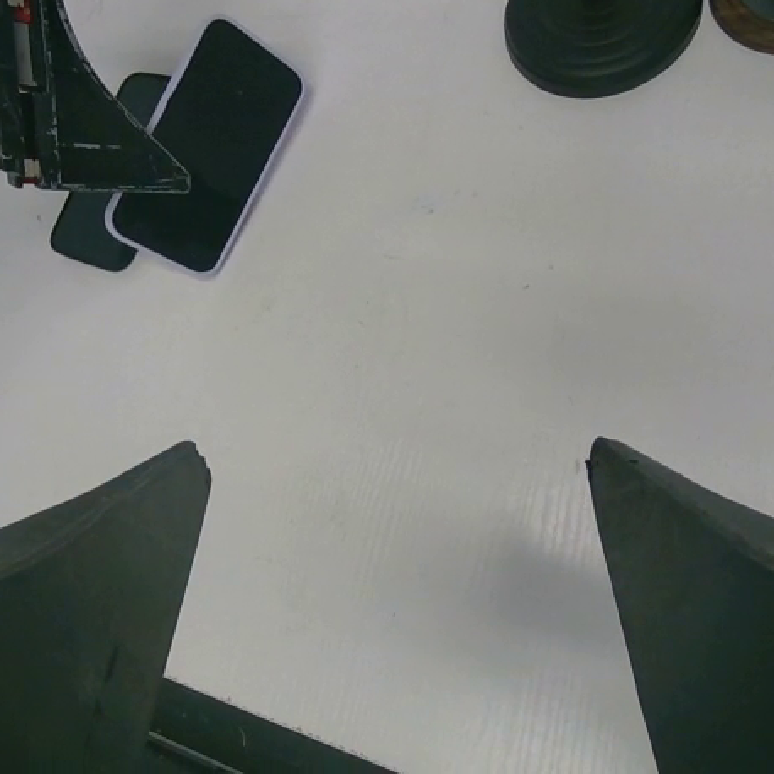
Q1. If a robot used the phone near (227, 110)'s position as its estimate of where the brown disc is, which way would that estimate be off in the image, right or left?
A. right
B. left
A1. B

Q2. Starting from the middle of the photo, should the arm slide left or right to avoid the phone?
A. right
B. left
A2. A

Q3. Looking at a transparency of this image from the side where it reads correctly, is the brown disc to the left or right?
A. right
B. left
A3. A

